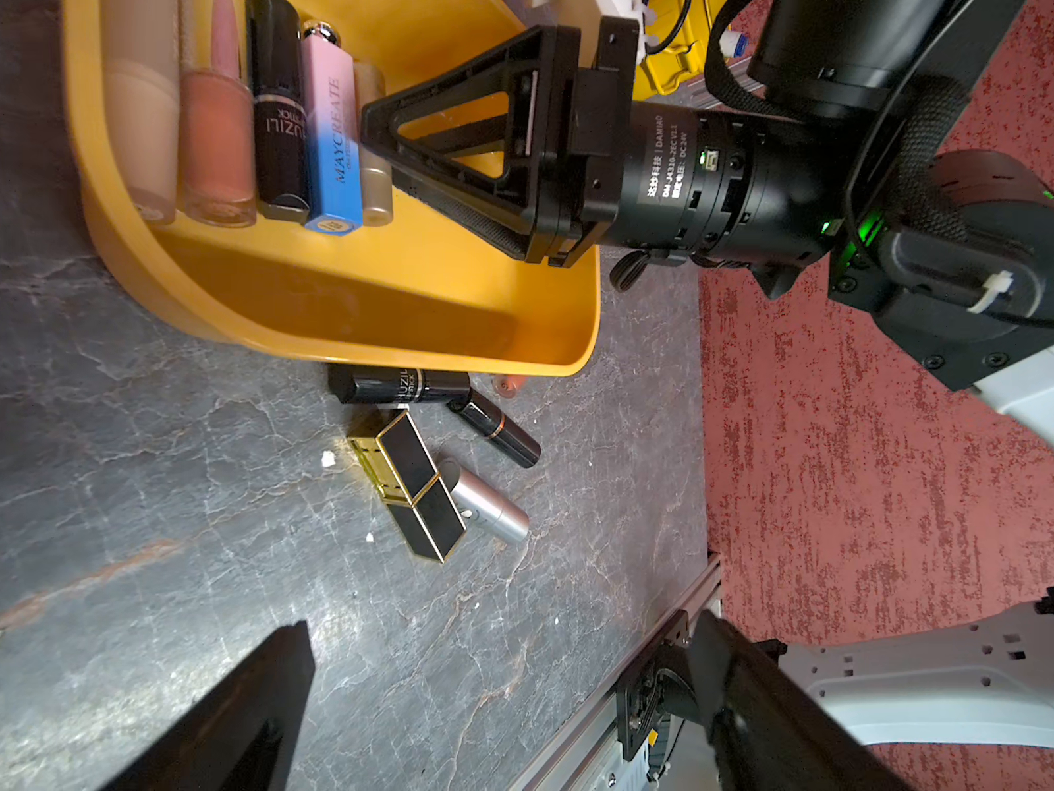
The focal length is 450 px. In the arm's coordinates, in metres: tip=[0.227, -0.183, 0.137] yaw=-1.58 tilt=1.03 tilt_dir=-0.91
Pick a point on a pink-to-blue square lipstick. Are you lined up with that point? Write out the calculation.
Pink-to-blue square lipstick: pixel (332, 137)
Going straight down, the gripper lands at: (241, 552)
Offset right in the picture ≈ 0.017 m
Offset up in the picture ≈ 0.157 m
Picture right, in the arm's axes = (cos(yaw), sin(yaw)) = (cos(-1.58), sin(-1.58)) = (-0.009, -1.000)
Picture up, in the arm's axes = (-sin(yaw), cos(yaw)) = (1.000, -0.009)
Move = offset right * picture right + offset up * picture up = 0.017 * (-0.009, -1.000) + 0.157 * (1.000, -0.009) = (0.157, -0.018) m
New position = tip + move = (0.227, -0.183) + (0.157, -0.018) = (0.384, -0.201) m
Distance to move = sqrt(0.157^2 + (-0.018)^2) = 0.158 m
Lined up (within 0.02 m)? 0.158 >= 0.02, so no
